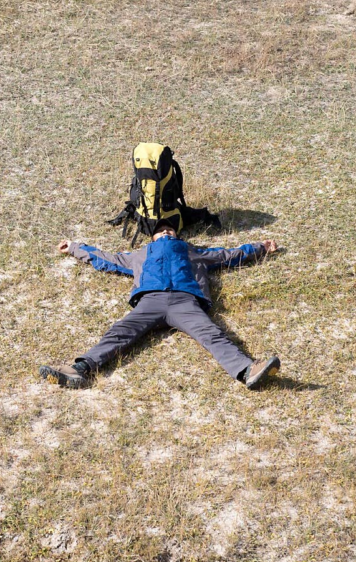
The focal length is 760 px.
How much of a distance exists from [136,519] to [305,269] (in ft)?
12.8

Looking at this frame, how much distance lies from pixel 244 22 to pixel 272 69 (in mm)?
1908

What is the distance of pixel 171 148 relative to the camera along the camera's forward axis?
11.0 metres

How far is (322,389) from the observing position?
272 inches

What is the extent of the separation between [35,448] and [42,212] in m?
4.04

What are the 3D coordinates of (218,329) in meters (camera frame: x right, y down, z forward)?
(0.38, 0.46, 7.21)

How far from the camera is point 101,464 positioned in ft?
20.1

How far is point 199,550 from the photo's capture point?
5.53 meters

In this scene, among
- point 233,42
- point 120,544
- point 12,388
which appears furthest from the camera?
point 233,42

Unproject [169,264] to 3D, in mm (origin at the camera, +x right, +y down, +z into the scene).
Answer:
(-83, -164, 7675)

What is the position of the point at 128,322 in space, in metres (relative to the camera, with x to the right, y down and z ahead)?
(-0.48, 0.40, 7.31)

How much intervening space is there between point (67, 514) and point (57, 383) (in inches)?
54.3

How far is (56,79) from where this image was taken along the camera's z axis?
1265cm

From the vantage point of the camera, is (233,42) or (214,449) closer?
(214,449)

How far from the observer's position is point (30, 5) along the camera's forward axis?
1458cm

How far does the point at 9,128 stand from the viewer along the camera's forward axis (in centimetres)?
1134

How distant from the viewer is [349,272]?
8556 millimetres

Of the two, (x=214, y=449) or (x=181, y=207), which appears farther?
(x=181, y=207)

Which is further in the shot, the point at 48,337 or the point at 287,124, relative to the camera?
the point at 287,124

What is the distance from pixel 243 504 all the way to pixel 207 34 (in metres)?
10.3

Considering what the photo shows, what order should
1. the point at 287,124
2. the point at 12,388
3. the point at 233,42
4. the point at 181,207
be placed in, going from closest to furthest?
the point at 12,388 < the point at 181,207 < the point at 287,124 < the point at 233,42

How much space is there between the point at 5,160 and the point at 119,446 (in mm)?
5641

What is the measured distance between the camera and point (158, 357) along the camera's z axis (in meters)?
7.26
